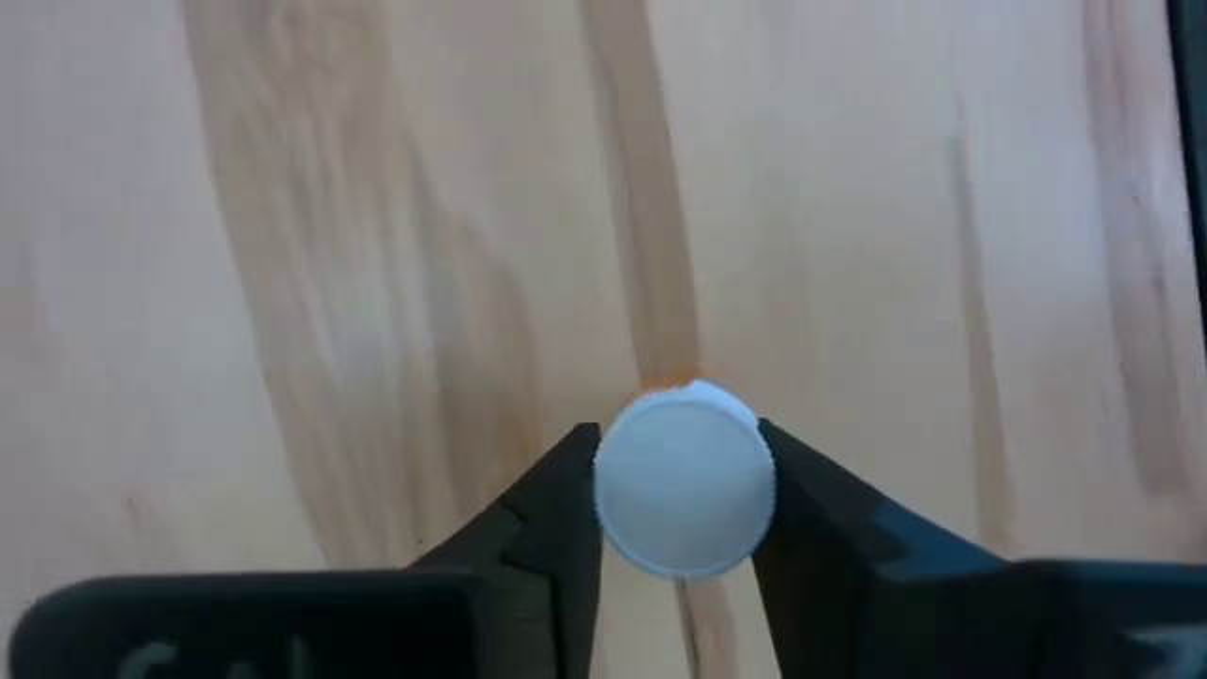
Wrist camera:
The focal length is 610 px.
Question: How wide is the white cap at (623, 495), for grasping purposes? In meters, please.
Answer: 0.026 m

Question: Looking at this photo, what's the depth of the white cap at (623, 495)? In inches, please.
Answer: 3.1 in

